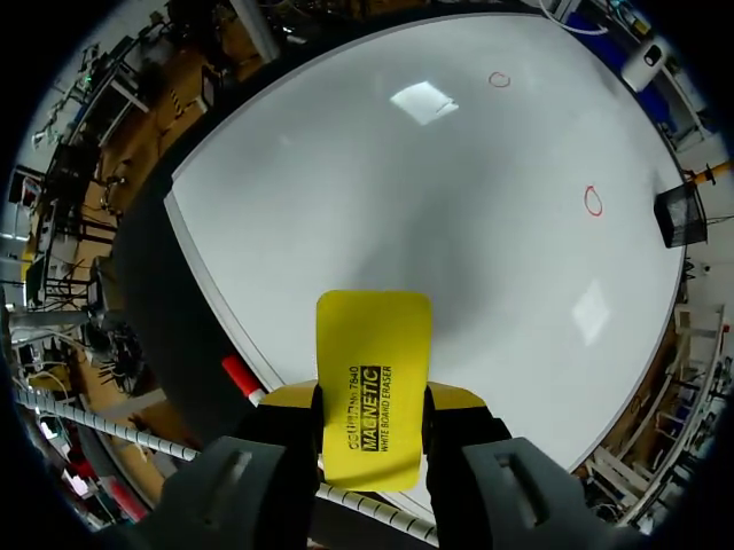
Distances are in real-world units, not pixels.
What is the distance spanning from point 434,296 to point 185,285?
0.224 m

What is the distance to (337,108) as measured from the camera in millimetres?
180

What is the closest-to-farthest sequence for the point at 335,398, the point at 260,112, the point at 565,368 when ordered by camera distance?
the point at 335,398, the point at 565,368, the point at 260,112

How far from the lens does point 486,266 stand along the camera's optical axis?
0.549 ft

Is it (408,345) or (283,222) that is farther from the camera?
(283,222)

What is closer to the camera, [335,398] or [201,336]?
[335,398]

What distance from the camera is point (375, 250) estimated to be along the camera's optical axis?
0.172 meters

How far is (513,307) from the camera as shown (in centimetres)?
16.5

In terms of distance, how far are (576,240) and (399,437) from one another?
22.0 cm

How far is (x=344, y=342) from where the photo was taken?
0.292 feet

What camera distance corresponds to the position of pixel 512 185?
169 mm

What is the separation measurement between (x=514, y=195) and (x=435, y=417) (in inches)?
7.14

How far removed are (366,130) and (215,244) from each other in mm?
164

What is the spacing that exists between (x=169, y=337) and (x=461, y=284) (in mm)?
283

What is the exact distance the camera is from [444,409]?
0.075 m

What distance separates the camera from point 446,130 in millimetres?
174

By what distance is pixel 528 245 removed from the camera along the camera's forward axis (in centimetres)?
16.6

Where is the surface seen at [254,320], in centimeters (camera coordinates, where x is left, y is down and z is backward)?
(9.4, 3.2, -17.3)

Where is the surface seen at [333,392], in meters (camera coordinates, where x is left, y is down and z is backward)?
(0.016, 0.044, -0.087)

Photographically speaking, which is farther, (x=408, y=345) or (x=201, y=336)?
(x=201, y=336)

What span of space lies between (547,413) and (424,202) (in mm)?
223

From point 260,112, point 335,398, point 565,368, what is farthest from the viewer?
point 260,112

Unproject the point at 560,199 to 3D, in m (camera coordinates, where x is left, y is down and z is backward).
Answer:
(-0.174, -0.075, -0.166)
